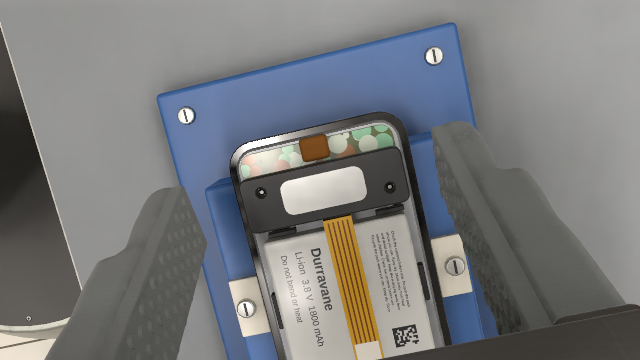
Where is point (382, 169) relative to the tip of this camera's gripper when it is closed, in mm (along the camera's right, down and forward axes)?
(21, -5, 19)

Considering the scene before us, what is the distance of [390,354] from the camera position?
0.598 feet

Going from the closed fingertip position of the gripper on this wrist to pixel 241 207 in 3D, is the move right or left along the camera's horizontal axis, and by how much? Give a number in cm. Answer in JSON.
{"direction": "left", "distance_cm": 2.4}

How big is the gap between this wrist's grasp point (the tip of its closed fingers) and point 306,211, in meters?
0.02

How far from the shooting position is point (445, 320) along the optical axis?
0.19 m

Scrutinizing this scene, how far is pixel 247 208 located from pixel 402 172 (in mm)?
49

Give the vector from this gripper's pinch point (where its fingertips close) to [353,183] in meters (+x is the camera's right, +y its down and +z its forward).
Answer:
(0.012, -0.001, 0.020)

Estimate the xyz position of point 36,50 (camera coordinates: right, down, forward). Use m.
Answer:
(-0.107, -0.049, 0.214)

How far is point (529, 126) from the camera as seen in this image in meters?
0.21

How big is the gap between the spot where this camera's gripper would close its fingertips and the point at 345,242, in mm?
31

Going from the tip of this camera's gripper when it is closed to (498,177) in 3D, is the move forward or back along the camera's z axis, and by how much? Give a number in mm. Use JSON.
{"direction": "back", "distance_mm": 38}

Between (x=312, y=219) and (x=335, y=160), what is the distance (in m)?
0.02

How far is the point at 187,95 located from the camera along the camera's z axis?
204 mm

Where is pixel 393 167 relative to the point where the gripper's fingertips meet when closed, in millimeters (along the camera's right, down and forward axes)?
(24, -6, 19)

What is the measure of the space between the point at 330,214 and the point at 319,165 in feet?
0.05

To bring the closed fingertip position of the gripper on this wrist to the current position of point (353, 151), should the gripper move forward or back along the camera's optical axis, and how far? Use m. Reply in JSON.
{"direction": "forward", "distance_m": 0.024}

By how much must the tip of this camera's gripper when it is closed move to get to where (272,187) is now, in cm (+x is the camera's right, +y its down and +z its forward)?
(-1.3, 0.0, 2.2)

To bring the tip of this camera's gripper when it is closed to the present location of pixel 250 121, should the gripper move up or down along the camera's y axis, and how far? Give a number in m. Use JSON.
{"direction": "up", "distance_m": 0.023}

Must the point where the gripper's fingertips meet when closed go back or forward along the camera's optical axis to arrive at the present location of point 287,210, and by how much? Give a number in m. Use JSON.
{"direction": "forward", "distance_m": 0.023}

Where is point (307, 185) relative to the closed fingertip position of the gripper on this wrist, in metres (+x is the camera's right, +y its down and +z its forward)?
(-0.002, 0.000, 0.021)
